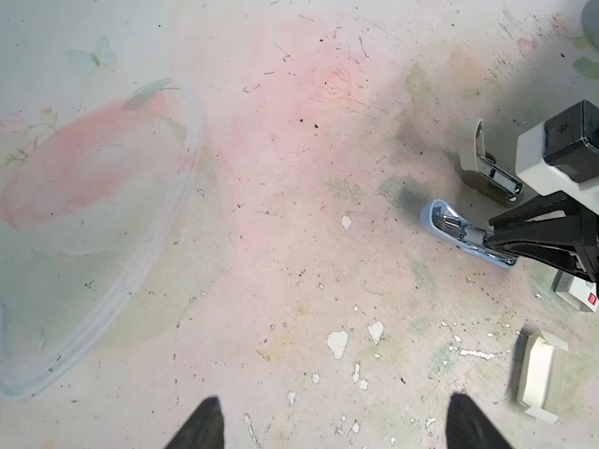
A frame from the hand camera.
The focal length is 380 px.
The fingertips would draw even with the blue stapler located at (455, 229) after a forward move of 23.8 cm.
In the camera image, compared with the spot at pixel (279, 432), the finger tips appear higher.
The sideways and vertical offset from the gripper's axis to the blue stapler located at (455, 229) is 11.6 cm right and 10.2 cm down.
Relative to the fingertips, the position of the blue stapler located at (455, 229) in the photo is higher.
